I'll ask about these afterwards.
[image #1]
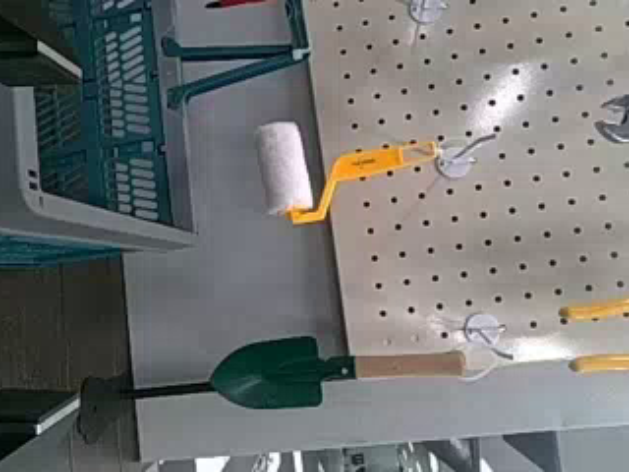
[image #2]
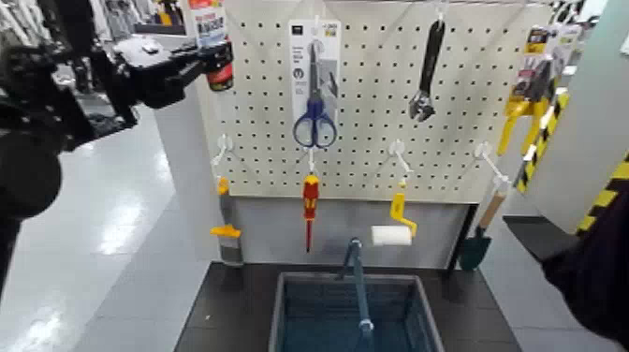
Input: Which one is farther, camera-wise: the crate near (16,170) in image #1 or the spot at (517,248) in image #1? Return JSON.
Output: {"estimate": "spot at (517,248) in image #1"}
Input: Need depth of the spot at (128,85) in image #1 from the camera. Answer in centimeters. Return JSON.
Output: {"estimate_cm": 37.0}
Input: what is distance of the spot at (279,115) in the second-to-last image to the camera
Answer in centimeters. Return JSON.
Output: {"estimate_cm": 50.7}
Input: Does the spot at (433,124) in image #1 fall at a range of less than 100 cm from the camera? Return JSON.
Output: {"estimate": true}
